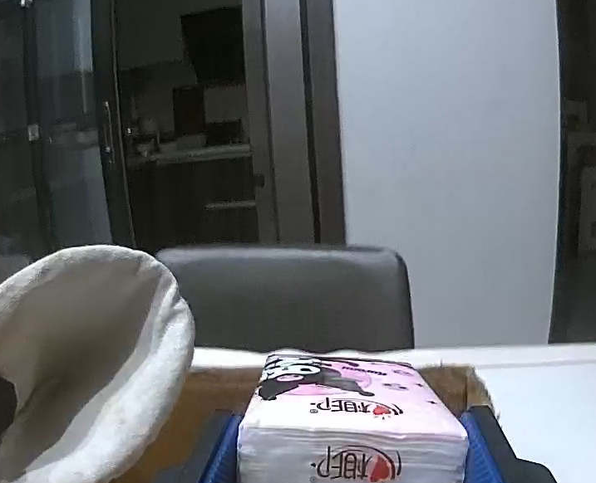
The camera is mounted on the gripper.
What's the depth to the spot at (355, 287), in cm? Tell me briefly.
From the viewpoint of this photo, the spot at (355, 287) is 60.7 cm away.

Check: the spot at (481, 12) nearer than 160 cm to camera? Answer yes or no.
yes

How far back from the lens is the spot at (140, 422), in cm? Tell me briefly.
From where the picture was taken, the spot at (140, 422) is about 15.0 cm away.

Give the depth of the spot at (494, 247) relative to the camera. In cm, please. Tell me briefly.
Along the camera's viewing axis, the spot at (494, 247) is 131.0 cm out.

